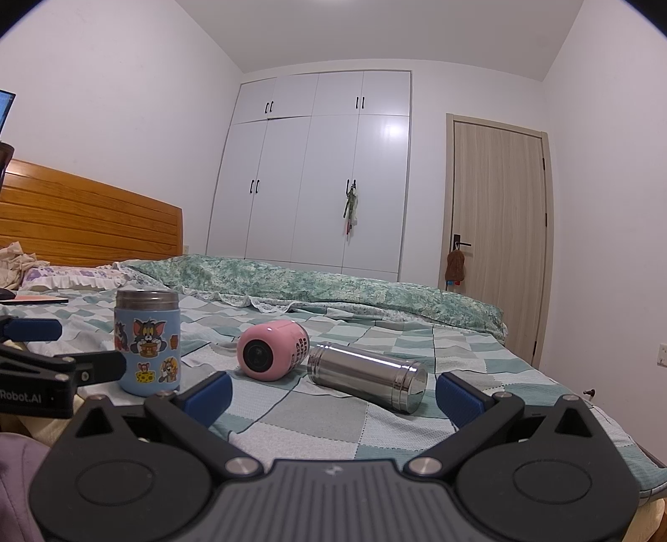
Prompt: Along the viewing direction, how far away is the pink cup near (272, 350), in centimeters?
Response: Estimated at 40.0cm.

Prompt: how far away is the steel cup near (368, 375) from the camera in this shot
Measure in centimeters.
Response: Estimated at 35.9cm.

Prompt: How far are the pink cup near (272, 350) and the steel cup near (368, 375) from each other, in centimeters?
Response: 13.1cm

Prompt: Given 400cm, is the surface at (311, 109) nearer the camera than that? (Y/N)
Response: Y

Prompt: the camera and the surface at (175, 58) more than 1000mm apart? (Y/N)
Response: Y

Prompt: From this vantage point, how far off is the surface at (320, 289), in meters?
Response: About 1.232m.

